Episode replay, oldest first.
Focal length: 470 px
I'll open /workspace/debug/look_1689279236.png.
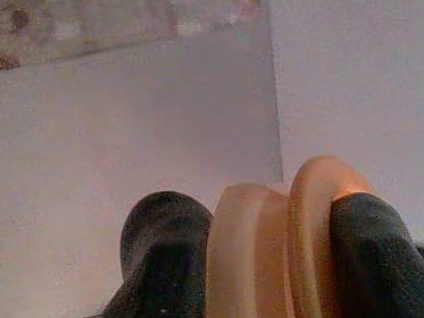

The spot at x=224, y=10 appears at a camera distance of 70.0cm.
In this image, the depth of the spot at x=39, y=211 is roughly 63.4cm.
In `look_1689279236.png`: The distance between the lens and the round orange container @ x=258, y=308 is 6.6cm.
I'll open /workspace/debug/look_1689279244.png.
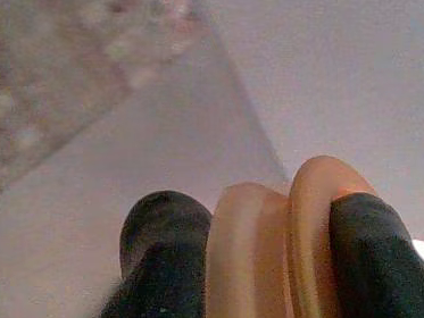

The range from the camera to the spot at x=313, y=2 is 42.4cm.
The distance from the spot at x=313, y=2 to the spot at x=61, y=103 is 36.2cm.
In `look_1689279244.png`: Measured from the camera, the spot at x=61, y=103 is 62.9cm away.
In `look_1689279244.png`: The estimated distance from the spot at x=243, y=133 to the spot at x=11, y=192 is 32.8cm.
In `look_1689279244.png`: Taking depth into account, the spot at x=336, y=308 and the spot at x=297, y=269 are 0.8cm apart.
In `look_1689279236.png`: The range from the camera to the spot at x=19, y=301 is 62.4cm.
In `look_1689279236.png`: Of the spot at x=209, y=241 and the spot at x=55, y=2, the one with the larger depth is the spot at x=55, y=2.
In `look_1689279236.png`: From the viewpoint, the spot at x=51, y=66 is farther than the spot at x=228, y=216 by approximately 56.0cm.
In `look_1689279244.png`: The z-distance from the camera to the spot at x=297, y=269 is 7.0cm.
